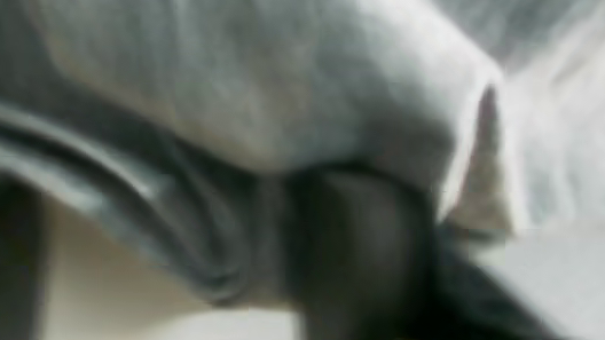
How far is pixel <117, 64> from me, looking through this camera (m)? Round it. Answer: About 0.09 meters from the camera.
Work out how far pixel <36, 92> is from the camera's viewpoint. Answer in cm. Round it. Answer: I'd estimate 9 centimeters.
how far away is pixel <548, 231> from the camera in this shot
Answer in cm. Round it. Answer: I'd say 15 centimeters.
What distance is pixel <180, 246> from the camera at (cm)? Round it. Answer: Pixel <180, 246> sits about 10 centimeters away.
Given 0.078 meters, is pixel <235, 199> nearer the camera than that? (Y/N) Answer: N
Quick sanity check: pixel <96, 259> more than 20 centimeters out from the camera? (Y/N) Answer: N
